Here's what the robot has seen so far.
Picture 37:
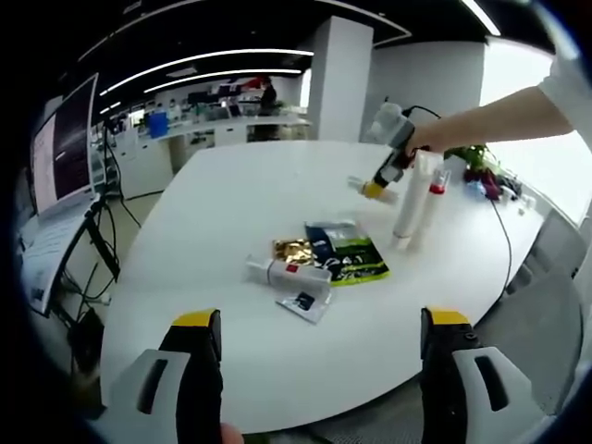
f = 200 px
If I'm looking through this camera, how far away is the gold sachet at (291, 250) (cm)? 32.7 centimeters
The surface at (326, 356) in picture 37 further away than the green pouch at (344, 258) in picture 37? no
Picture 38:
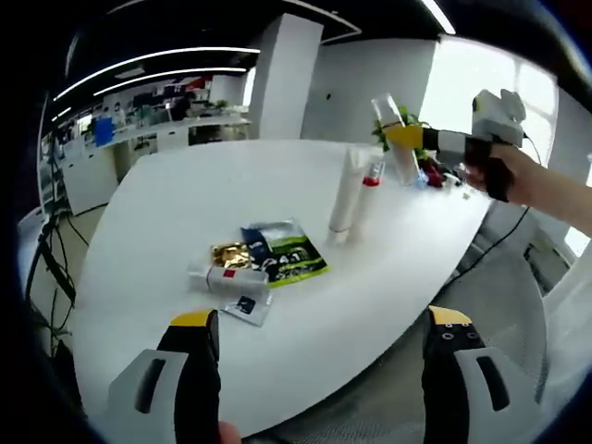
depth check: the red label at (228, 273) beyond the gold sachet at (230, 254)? no
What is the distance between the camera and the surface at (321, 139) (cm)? 323.4 centimeters
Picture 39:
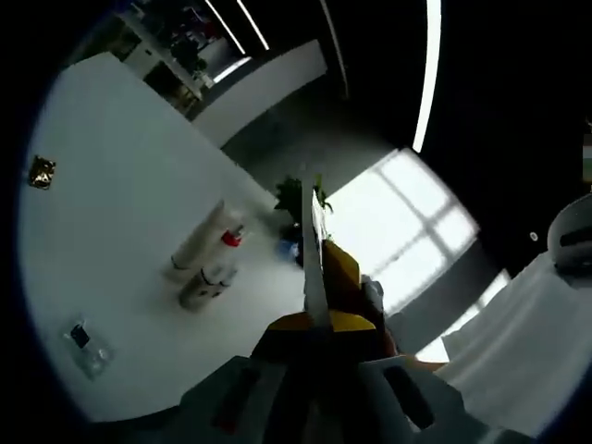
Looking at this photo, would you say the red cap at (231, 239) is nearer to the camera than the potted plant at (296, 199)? yes
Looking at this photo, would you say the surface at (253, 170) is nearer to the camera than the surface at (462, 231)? no
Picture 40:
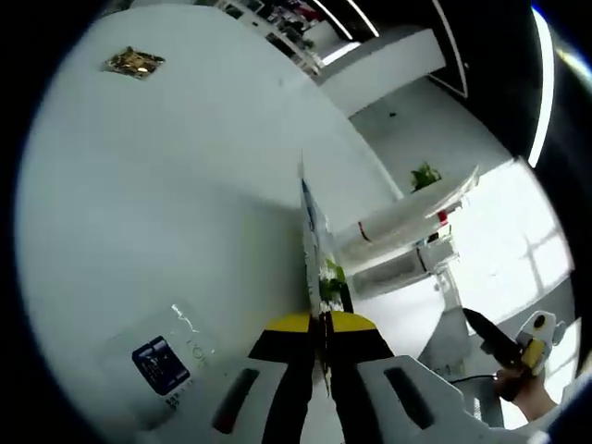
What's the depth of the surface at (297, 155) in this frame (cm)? 24.7 centimeters
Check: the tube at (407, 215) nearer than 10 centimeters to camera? no
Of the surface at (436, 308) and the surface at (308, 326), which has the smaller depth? the surface at (308, 326)
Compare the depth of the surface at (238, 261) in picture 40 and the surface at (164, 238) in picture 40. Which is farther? the surface at (238, 261) in picture 40
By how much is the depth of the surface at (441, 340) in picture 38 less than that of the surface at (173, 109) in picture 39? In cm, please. 61.7 centimeters
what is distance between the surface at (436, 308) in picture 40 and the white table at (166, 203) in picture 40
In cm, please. 106.1 centimeters
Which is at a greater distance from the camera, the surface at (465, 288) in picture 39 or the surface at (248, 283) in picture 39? the surface at (465, 288) in picture 39
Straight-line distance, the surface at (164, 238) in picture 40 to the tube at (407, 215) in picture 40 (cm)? 20.6 centimeters
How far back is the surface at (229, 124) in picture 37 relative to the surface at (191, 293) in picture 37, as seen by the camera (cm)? 173.6 centimeters
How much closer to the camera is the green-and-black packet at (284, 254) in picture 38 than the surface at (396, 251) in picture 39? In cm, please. 194.9 centimeters
